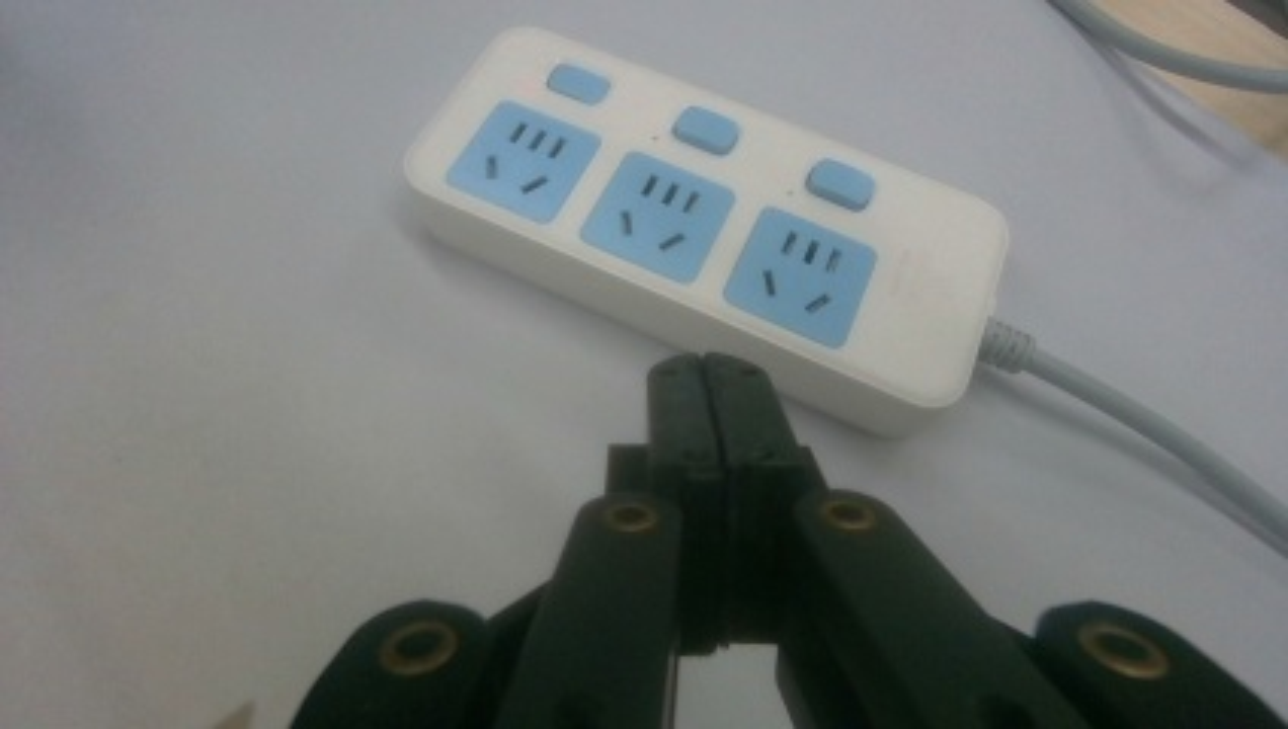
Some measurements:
I'd like the distance from the camera to the white power strip. I need it in inches. Answer in JSON.
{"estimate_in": 7}
Verify: width of the white power strip > 6 inches? Answer in JSON.
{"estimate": false}
How long is the white power strip in reality? I need it in inches. Answer in JSON.
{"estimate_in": 6}
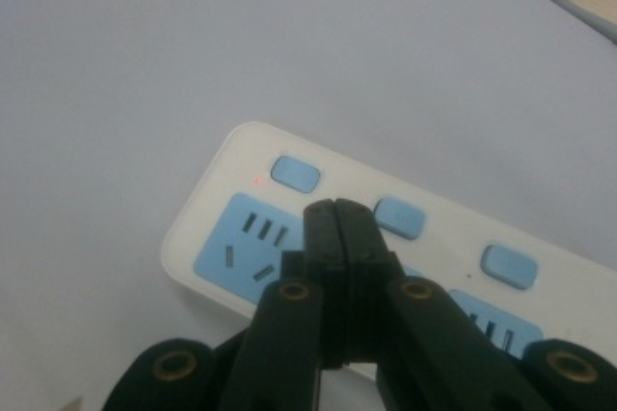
I'd like the distance from the camera to the small blue button near 292,173. I need it in inches. Answer in JSON.
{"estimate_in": 6}
